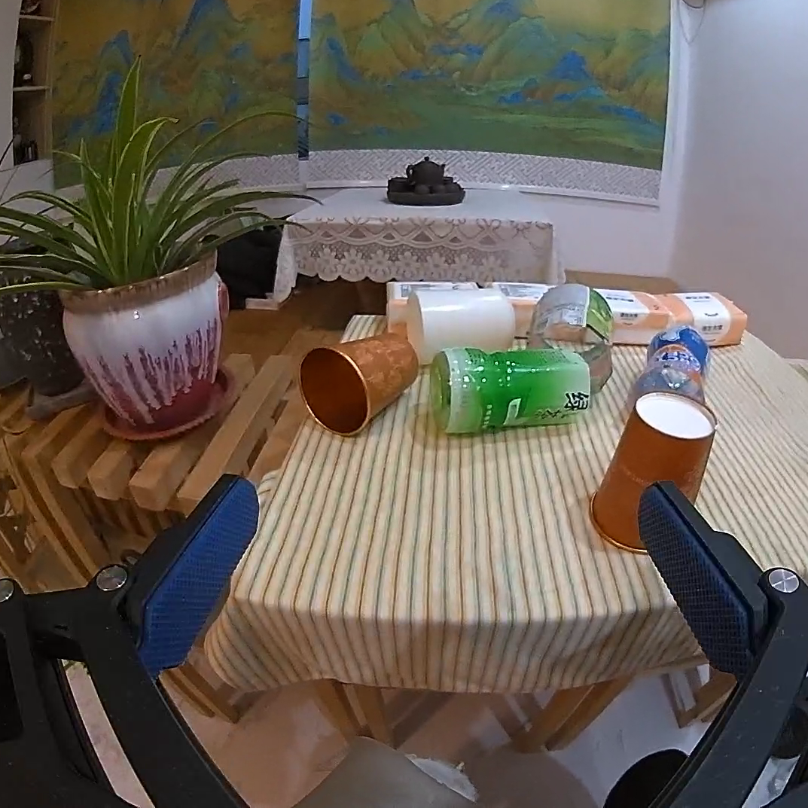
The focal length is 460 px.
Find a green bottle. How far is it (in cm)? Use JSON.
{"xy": [511, 388], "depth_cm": 34.6}
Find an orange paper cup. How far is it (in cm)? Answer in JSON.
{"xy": [654, 470], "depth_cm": 24.1}
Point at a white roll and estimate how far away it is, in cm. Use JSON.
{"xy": [462, 323], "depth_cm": 44.3}
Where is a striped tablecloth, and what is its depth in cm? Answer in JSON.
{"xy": [432, 538], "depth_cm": 27.0}
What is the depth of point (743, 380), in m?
0.46
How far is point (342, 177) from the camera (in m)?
1.79
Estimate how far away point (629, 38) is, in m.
1.51
